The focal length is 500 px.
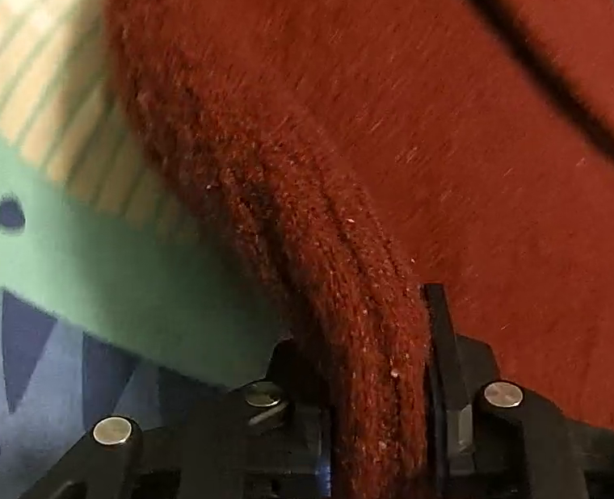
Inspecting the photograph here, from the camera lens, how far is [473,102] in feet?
0.640

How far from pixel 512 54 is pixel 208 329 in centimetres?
19.1

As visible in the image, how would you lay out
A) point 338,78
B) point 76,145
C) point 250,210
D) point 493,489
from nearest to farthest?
point 493,489
point 250,210
point 76,145
point 338,78

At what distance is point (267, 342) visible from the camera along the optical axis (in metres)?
0.139

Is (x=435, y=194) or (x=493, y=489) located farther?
(x=435, y=194)

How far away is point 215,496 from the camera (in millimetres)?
59

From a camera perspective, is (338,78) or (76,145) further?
(338,78)

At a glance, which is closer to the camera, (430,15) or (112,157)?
(112,157)

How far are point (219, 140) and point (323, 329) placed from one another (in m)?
0.038

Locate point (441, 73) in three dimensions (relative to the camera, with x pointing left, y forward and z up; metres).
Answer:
(-0.053, 0.184, 0.070)

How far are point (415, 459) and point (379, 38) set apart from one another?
14.1cm

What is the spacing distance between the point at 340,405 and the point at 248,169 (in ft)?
0.141

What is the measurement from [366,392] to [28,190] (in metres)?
0.091

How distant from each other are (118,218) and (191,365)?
0.043m

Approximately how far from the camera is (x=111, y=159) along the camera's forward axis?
0.386 ft

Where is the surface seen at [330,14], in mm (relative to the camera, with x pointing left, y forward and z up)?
(-7, 152, 77)

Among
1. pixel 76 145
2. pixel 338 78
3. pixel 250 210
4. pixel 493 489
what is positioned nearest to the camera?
pixel 493 489

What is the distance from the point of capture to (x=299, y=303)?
8.6 centimetres

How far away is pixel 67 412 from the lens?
111mm

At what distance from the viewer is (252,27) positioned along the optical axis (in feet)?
0.432

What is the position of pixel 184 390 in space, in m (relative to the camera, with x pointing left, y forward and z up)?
(0.033, 0.128, -0.038)

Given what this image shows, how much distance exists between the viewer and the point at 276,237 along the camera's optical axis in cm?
8.5

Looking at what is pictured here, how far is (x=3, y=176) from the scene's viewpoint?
10.5 cm
